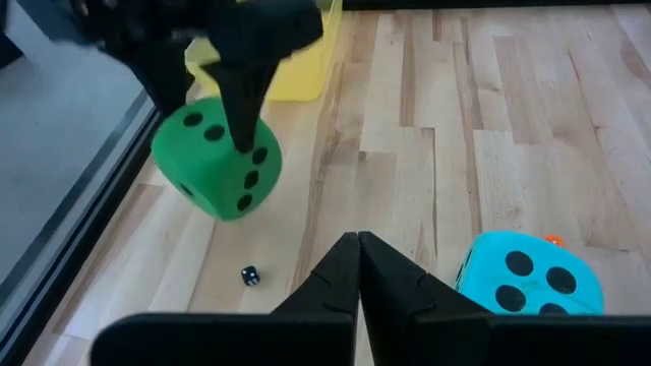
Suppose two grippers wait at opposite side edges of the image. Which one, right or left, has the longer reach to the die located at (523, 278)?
Left
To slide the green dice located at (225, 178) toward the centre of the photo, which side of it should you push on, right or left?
Left
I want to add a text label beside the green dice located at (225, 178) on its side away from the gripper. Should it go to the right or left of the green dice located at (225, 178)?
Left
